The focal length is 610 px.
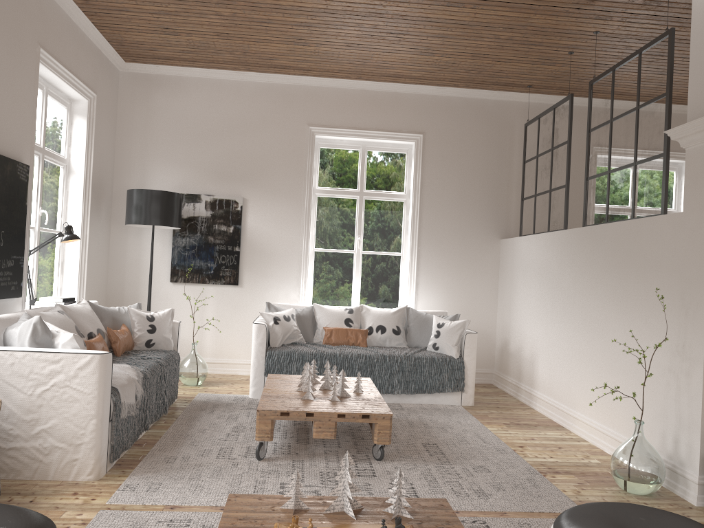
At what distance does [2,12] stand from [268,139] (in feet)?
9.29

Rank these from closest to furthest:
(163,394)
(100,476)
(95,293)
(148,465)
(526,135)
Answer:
1. (100,476)
2. (148,465)
3. (163,394)
4. (95,293)
5. (526,135)

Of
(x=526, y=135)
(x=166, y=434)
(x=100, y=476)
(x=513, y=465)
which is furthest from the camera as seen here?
(x=526, y=135)

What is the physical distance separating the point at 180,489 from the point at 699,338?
2.75 meters

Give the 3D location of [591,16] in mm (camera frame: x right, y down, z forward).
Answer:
(1777, -1838, 4522)

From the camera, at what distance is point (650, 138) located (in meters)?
3.97

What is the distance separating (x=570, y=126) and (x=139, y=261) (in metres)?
4.29

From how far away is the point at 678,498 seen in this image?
3.21 metres

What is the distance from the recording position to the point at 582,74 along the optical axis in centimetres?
579

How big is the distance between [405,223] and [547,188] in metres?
1.58

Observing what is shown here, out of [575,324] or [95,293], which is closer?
[575,324]

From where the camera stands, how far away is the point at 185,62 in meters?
6.04

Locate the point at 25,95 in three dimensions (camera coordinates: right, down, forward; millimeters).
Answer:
(-2237, -1153, 4180)

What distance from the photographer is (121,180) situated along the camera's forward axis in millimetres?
6175

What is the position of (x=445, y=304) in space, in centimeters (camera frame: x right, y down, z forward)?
(98, 42, 643)

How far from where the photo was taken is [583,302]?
4.52m

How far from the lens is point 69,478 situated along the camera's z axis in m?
3.02

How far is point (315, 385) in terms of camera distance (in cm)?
426

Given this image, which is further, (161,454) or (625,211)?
(625,211)

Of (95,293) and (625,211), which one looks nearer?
(625,211)

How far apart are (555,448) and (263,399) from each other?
1968mm

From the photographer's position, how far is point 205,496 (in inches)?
114

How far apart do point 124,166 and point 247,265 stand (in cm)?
159
